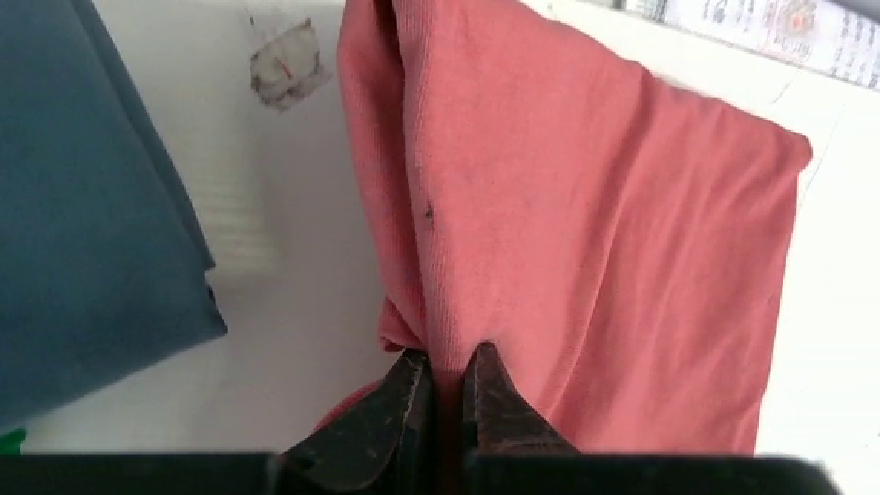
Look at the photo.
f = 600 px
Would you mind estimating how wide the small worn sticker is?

Around 2.8 cm.

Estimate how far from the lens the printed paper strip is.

Around 32.6 cm.

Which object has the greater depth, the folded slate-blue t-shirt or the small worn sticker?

The small worn sticker.

